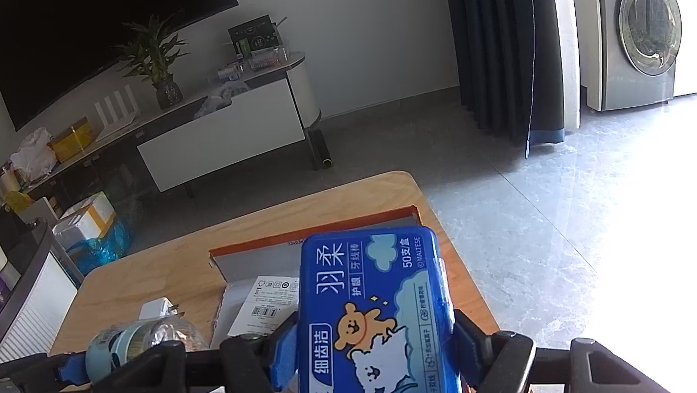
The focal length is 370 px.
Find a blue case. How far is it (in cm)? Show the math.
Location: (376, 313)
Endpoints: (298, 329), (452, 325)
Apparent span = sqrt((452 - 298)^2 + (329 - 325)^2) = 154 px
Real span ≈ 4.9 cm
Depth = focal length * real span / apparent span = 370 * 4.9 / 154 = 11.8 cm
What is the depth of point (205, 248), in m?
0.448
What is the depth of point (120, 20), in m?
1.015
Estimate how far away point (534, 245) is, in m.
0.842
